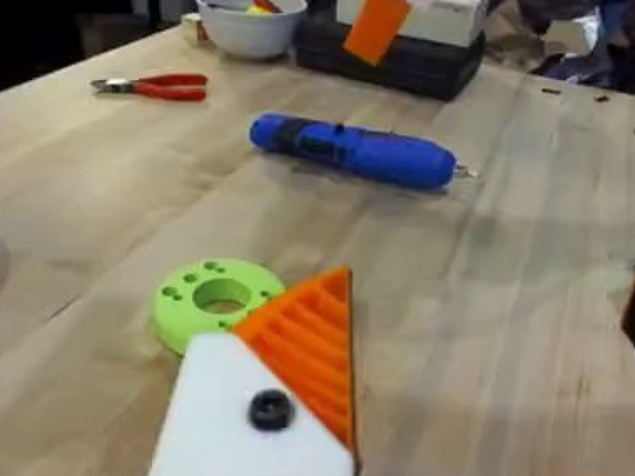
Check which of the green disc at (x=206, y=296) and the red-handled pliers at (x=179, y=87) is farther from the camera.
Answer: red-handled pliers
